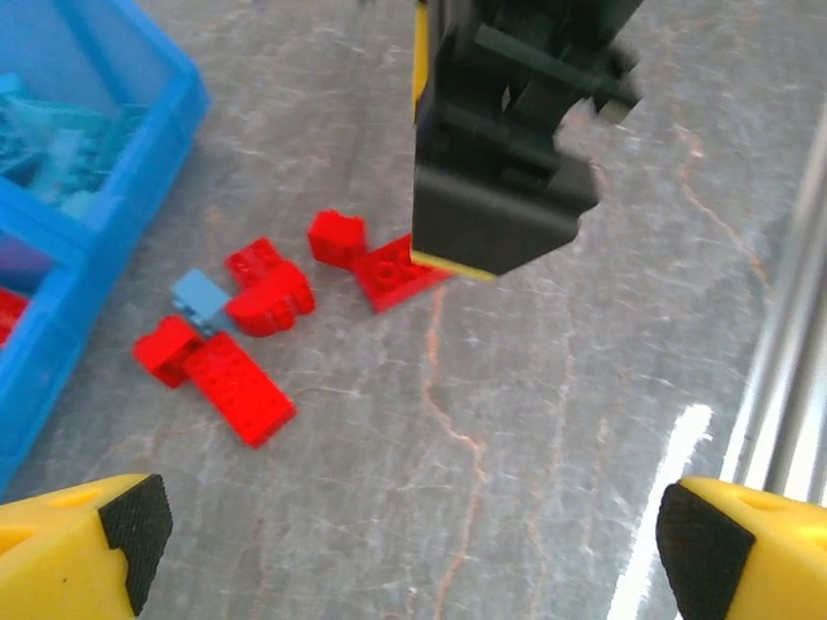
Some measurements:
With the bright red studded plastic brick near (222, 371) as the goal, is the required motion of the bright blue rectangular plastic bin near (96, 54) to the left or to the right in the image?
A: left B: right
B
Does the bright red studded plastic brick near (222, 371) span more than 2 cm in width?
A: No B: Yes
B
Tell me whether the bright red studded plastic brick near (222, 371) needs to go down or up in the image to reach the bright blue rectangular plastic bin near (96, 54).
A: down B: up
B
